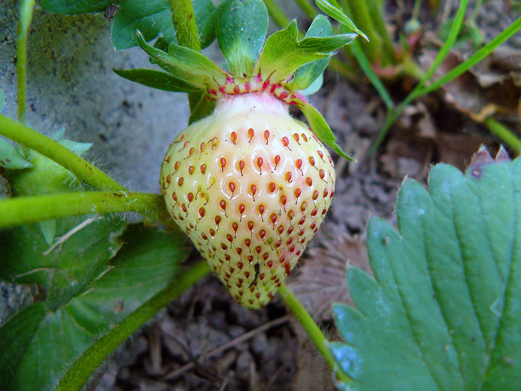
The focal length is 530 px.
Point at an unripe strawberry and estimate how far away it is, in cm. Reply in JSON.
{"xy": [249, 146], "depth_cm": 8.0}
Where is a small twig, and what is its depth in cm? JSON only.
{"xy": [229, 345], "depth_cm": 11.2}
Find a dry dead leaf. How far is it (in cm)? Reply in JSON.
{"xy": [328, 274], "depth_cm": 11.5}
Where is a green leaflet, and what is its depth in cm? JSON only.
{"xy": [295, 51], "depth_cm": 7.9}
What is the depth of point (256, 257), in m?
0.085
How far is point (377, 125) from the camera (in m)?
0.138
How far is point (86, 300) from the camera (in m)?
0.097
